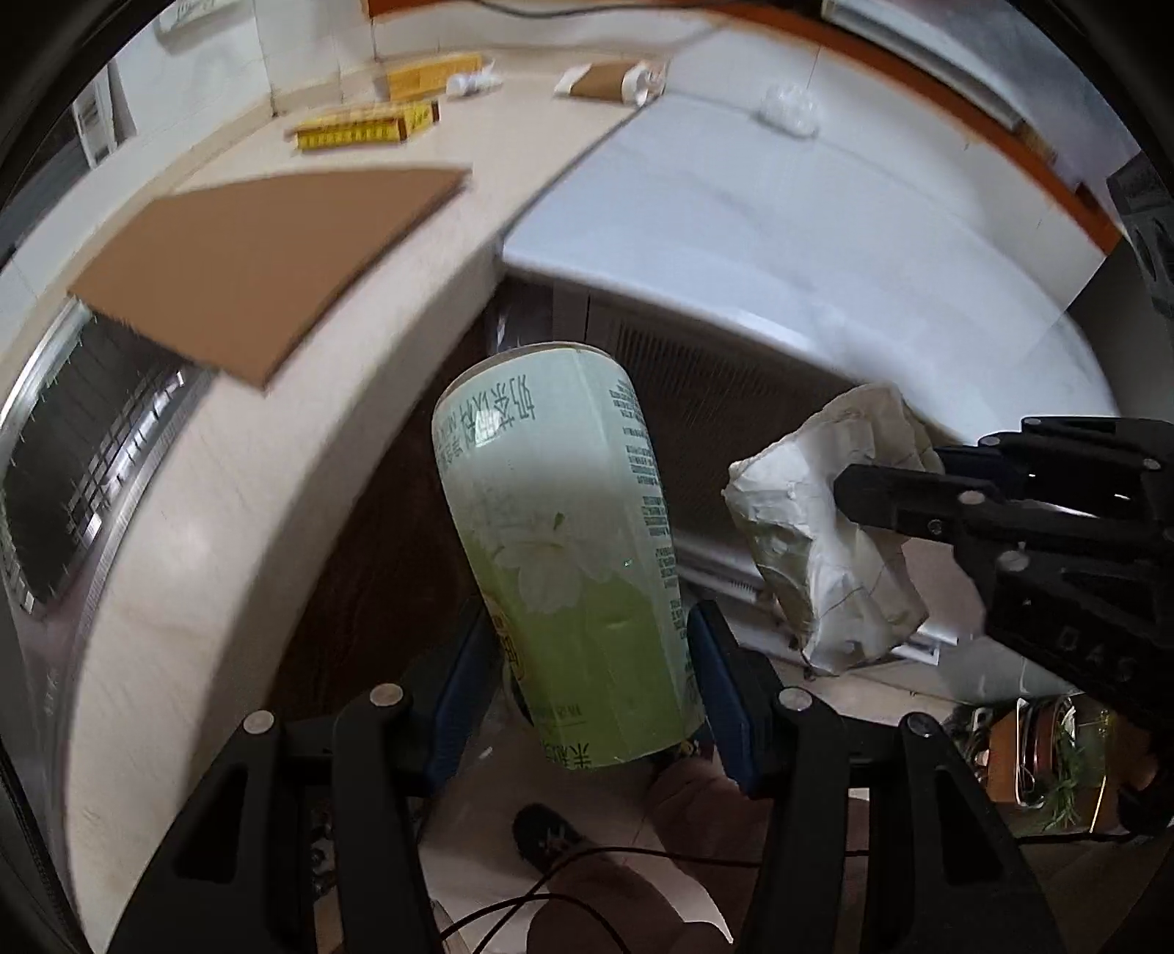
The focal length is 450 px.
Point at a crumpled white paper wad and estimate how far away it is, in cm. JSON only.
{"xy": [822, 544], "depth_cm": 10.3}
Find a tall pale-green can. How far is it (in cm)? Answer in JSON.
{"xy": [580, 558], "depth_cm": 8.8}
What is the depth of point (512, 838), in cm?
65.7
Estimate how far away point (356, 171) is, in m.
0.215
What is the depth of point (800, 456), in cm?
11.1
